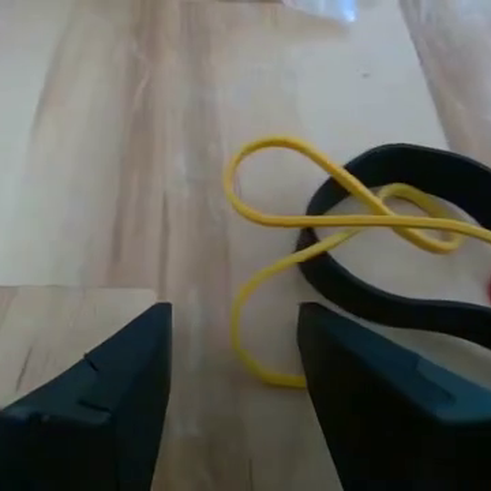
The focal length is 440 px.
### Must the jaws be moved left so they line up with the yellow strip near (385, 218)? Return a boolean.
False

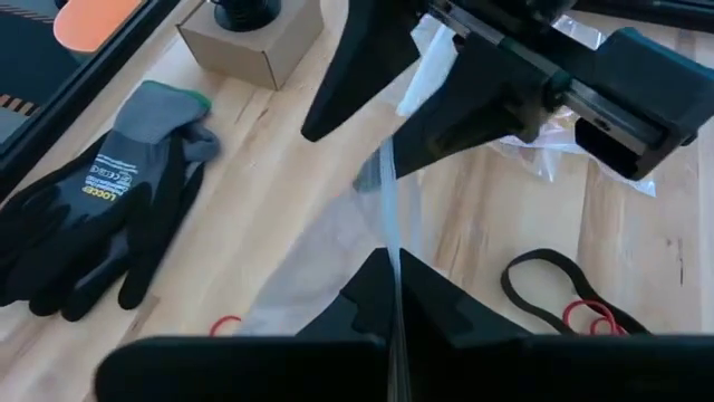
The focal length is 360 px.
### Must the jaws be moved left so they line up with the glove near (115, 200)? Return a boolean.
True

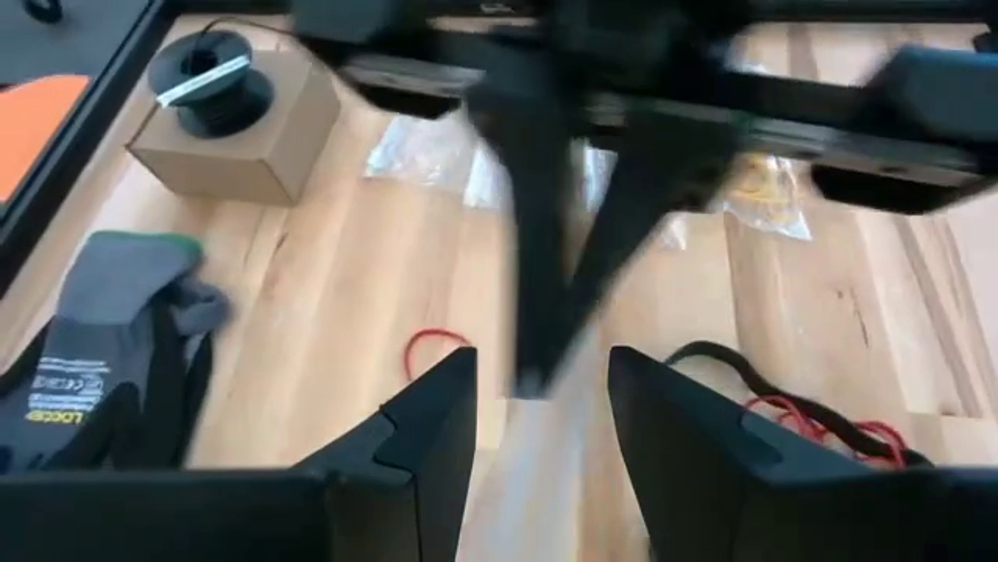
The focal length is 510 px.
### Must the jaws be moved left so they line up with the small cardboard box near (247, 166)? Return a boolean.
True

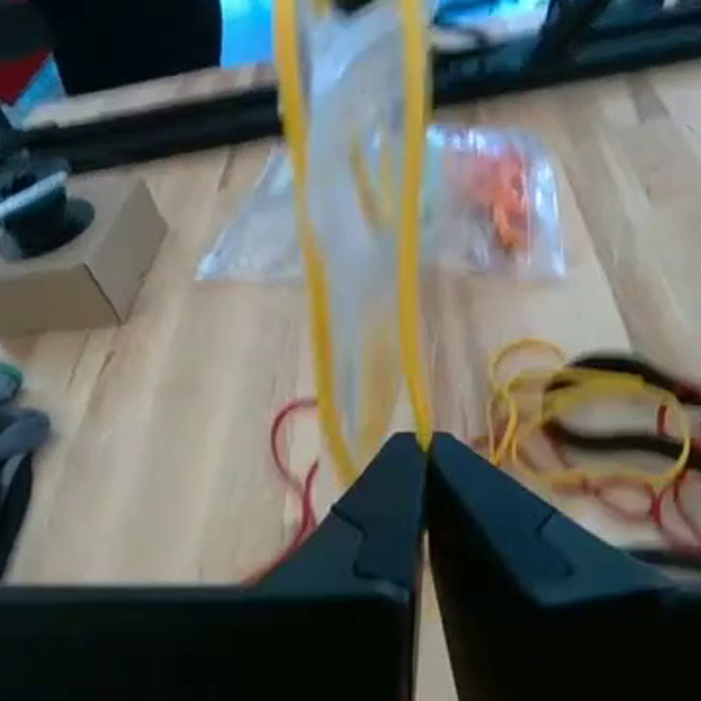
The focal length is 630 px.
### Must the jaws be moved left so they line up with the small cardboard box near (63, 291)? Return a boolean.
True

